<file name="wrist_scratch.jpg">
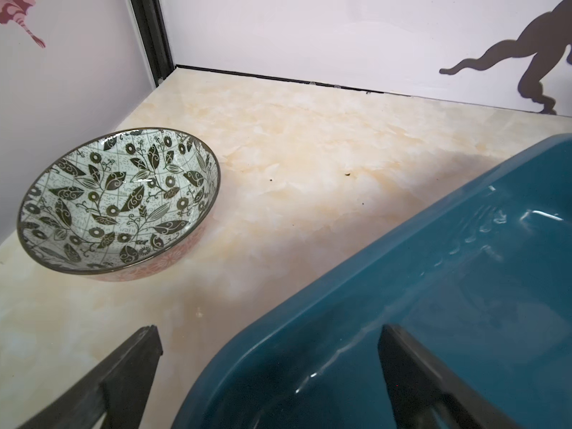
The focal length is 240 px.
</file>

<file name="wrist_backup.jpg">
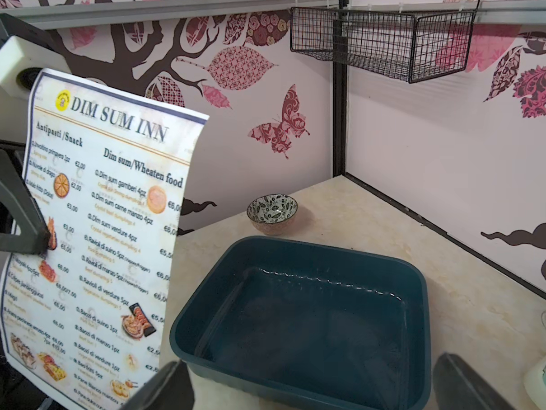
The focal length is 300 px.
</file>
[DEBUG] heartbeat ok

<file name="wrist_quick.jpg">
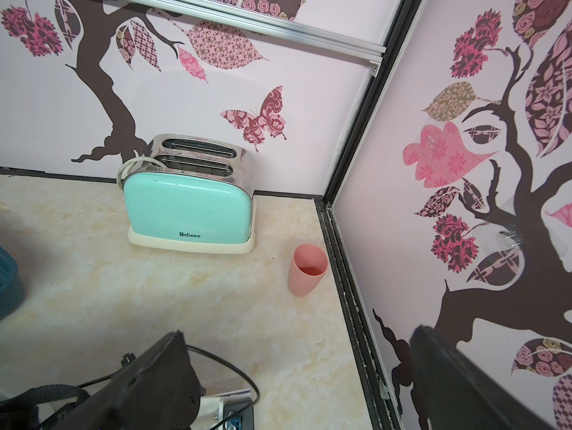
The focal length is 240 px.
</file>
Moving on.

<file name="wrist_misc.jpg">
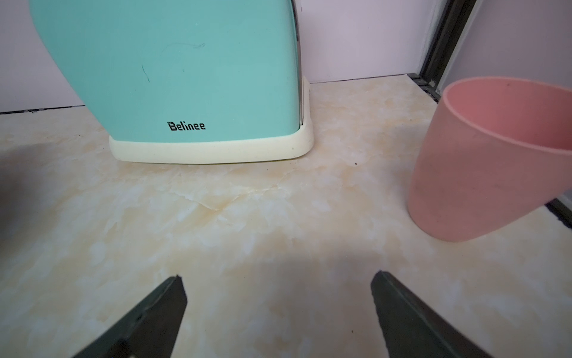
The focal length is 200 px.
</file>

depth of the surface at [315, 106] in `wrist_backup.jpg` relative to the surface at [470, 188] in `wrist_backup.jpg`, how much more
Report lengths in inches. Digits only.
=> 9.5
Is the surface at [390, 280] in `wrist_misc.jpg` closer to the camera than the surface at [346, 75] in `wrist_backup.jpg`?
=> yes
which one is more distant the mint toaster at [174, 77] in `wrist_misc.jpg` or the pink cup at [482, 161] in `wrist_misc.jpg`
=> mint toaster
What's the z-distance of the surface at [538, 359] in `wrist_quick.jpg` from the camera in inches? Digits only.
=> 10.3
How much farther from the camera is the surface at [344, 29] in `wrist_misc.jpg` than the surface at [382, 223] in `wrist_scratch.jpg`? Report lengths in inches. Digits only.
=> 7.0
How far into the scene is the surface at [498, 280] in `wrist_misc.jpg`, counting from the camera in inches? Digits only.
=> 6.1
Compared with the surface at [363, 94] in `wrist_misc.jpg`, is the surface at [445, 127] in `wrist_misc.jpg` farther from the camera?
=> no
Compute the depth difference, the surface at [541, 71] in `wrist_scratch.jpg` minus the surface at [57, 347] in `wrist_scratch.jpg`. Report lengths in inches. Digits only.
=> 9.8
